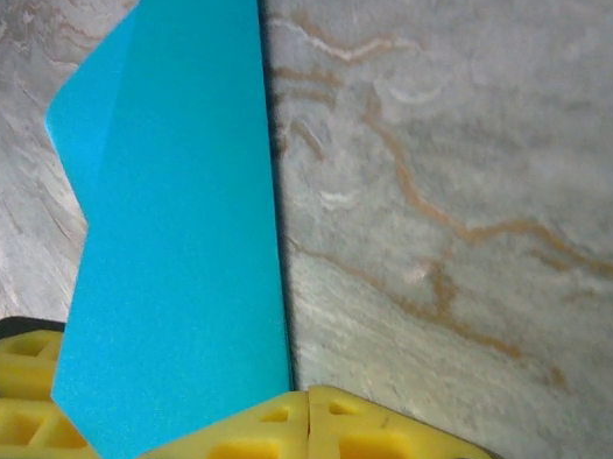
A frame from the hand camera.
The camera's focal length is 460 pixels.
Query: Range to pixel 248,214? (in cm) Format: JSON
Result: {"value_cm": 8.2}
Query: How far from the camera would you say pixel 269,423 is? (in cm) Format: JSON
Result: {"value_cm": 7.5}
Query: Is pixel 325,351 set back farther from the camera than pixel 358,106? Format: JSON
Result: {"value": true}
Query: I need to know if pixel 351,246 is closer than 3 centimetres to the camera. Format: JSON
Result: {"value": false}
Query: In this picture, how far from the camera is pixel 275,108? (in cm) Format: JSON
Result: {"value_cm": 7.7}
